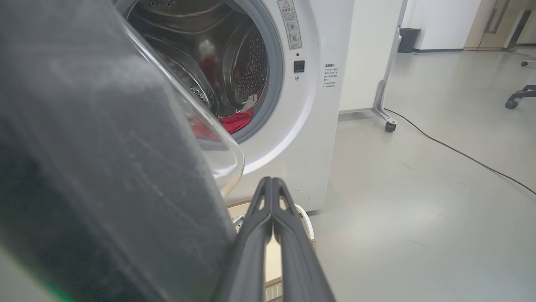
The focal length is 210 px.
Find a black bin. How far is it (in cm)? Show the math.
Position in the image: (408, 39)
Edge pixels: (407, 52), (410, 28)
Apparent size = √((410 − 407)² + (52 − 28)²) = 24 px
Physical size ≈ 24.2 cm
Distance from the camera = focal length × physical size / apparent size = 210 × 24.2 / 24 = 211.8 cm
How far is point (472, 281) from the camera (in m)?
0.521
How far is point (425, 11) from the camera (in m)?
1.981
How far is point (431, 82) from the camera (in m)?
1.603
